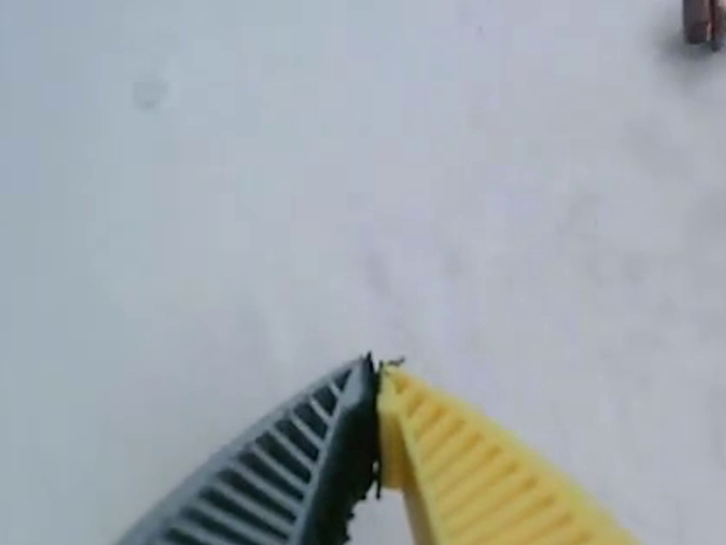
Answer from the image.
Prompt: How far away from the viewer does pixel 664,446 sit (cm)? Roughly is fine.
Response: Close to 17 centimetres.

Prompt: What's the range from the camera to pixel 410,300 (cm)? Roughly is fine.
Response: The camera is 22 centimetres from pixel 410,300.

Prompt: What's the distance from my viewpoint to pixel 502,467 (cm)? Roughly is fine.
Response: About 11 centimetres from the camera.

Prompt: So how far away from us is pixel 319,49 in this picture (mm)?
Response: Pixel 319,49 sits about 270 millimetres away.

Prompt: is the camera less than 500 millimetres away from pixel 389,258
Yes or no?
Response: yes

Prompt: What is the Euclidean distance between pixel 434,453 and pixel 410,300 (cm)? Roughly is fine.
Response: ~11 centimetres

